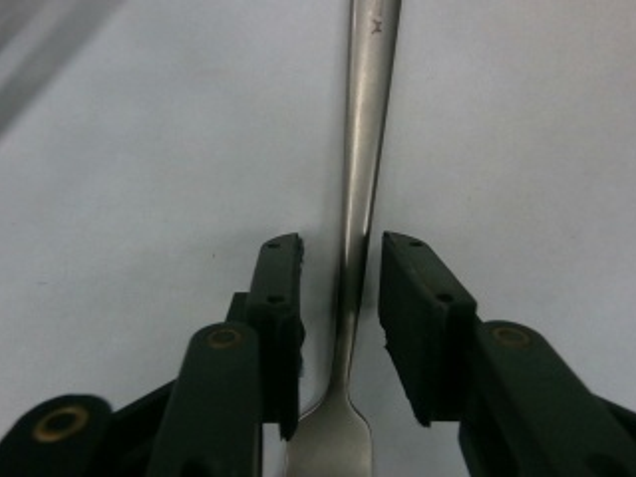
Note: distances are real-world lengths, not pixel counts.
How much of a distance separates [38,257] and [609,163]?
0.487 ft

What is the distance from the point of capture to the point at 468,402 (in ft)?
0.224

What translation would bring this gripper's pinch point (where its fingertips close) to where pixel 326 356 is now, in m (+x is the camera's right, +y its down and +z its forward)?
(-0.005, 0.025, 0.000)

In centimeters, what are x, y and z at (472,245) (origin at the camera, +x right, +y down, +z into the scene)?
(4.0, 0.2, 11.4)

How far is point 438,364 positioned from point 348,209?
4.9cm

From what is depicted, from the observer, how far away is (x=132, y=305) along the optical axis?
0.107 m

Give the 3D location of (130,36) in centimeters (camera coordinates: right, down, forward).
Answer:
(-4.6, -4.9, 10.2)

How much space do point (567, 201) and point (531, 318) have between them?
33 millimetres

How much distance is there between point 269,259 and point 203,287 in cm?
3.2

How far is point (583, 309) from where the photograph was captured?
0.118 meters

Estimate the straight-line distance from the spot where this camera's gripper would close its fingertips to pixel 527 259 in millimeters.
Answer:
49

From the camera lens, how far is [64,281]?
0.105 metres

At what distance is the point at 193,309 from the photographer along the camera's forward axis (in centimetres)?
10.8

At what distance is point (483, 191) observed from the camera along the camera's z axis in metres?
0.113

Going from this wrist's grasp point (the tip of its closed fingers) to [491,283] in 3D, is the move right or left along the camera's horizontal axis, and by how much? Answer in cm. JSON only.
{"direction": "right", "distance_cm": 3.9}

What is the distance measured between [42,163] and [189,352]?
0.232ft

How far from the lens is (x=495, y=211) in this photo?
11.3cm

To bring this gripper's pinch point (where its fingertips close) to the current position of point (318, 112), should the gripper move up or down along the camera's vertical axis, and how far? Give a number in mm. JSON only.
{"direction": "up", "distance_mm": 38}

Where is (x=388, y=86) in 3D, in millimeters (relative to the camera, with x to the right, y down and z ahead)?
(18, -38, 108)

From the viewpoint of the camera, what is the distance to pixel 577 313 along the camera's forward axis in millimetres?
118

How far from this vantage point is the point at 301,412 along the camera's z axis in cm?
10.7

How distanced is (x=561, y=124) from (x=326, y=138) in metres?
0.061
